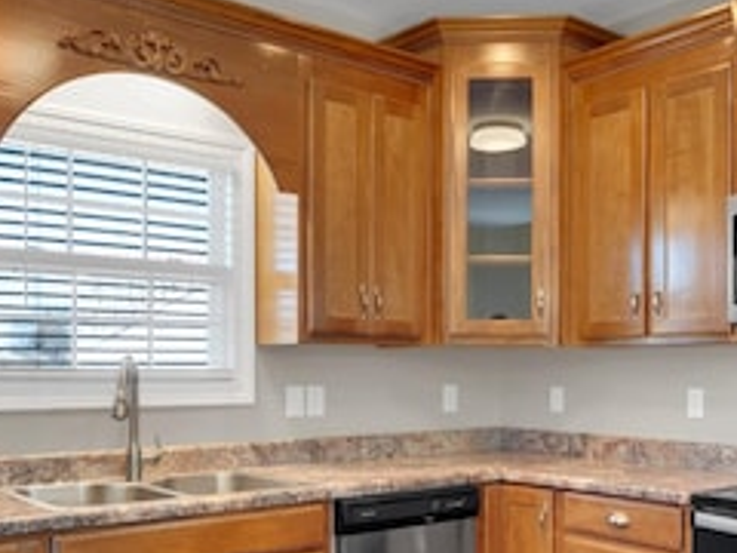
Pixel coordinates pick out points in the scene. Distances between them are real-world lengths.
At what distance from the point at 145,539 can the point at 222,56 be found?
5.29 ft

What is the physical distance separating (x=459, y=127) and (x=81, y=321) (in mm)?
1618

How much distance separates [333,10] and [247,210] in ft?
2.96

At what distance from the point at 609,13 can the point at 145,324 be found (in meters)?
2.27

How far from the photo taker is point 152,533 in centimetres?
264

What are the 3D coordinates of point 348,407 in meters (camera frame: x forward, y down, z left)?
(3.90, 0.55, 0.08)

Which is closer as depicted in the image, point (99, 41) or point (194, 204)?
point (99, 41)

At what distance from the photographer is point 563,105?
3.77 metres

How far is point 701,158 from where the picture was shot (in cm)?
331

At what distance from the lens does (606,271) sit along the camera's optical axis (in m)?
3.59

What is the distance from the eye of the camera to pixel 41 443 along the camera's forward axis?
3.12 meters

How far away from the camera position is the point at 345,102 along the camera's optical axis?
3.61 meters

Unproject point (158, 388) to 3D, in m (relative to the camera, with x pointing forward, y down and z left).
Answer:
(3.44, 0.42, 0.75)

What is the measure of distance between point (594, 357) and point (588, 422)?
28 centimetres

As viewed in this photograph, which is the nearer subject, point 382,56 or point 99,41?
point 99,41

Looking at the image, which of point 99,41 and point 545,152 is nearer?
point 99,41

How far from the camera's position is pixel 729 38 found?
328cm

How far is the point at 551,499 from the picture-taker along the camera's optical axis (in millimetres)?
3311

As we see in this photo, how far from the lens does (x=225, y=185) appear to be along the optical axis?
12.2 ft

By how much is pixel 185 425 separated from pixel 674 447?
1889mm

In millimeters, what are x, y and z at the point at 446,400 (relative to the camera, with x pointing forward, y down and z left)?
(4187, 566, -358)
